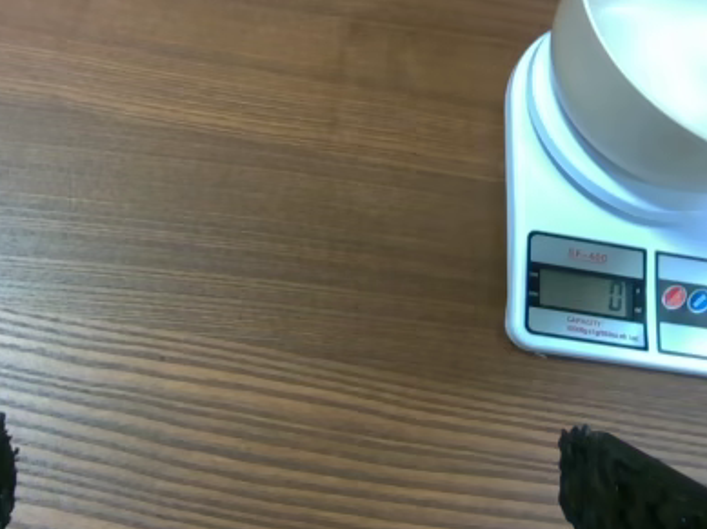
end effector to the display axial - 0.196 meters
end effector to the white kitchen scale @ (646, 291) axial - 0.199 meters
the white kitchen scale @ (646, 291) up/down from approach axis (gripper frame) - down 0.085 meters
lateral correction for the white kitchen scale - right
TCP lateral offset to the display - right 0.144 meters
